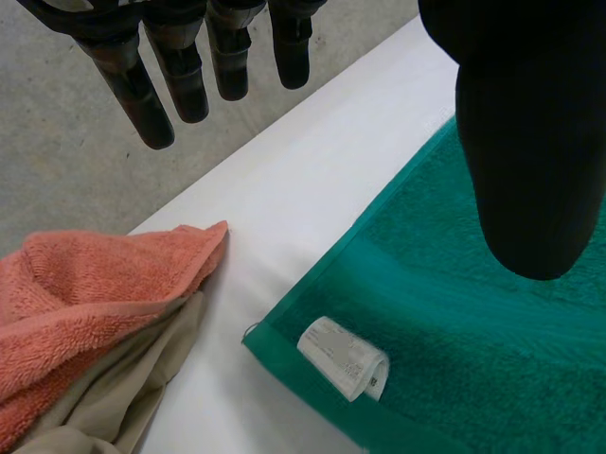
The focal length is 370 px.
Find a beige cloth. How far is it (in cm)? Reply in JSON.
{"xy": [113, 407], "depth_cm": 21.8}
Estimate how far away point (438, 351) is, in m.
0.182
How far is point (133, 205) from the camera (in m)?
0.619
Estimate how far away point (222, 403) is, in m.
0.222
